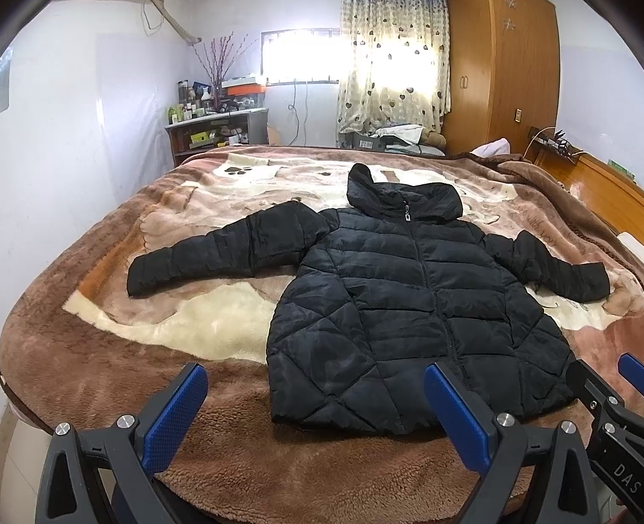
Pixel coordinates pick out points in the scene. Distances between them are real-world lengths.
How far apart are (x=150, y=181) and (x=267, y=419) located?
192.7 cm

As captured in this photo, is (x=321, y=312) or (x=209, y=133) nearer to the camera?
(x=321, y=312)

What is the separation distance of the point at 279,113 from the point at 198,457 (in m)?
2.324

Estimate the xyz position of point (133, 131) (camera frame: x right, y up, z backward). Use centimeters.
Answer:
(-124.9, 92.7, -127.6)

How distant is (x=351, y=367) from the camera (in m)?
0.303

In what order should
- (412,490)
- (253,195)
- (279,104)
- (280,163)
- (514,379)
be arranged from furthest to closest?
(279,104) > (280,163) > (253,195) > (514,379) > (412,490)

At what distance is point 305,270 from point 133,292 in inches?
13.51

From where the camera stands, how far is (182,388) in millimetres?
83

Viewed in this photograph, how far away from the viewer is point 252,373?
32.0 cm

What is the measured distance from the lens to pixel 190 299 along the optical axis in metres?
0.425

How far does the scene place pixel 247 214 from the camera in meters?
0.678

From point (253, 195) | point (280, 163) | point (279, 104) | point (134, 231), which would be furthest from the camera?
point (279, 104)

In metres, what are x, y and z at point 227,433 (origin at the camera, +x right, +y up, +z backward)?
(-0.103, -0.185, -0.230)

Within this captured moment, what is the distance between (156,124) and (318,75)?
4.350 feet

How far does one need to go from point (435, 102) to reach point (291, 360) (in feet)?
7.302

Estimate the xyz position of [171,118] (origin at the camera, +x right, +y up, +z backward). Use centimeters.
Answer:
(-116.4, 116.9, -160.9)

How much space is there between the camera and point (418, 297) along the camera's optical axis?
1.351 feet

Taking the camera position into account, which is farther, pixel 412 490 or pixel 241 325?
pixel 241 325

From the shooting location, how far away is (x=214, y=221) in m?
0.629

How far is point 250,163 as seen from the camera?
3.583ft

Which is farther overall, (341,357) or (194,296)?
(194,296)

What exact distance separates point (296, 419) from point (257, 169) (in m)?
1.015

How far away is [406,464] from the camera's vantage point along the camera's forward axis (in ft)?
0.670
